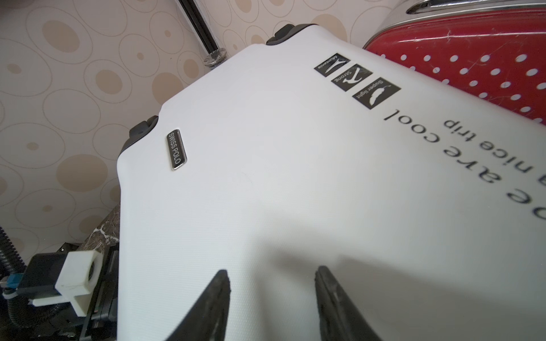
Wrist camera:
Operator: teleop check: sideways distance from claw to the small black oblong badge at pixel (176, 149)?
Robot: Left 10.3 cm
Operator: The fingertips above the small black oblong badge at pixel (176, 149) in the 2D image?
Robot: No
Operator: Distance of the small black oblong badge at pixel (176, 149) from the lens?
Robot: 20.4 cm
